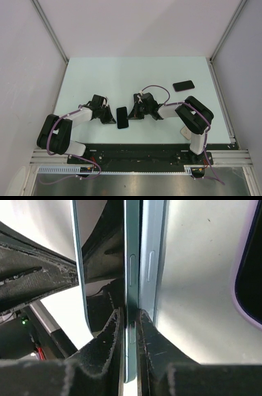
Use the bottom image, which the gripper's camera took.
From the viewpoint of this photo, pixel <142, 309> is 14.6 cm away.
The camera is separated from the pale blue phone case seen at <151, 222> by 11.8 cm.
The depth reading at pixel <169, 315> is 14.9 cm.
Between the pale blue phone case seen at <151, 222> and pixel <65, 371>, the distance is 9.6 cm.
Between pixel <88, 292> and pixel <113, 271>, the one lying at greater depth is pixel <88, 292>.
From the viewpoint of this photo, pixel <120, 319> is 12.7 cm away.
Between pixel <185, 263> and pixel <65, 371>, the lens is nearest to pixel <65, 371>.
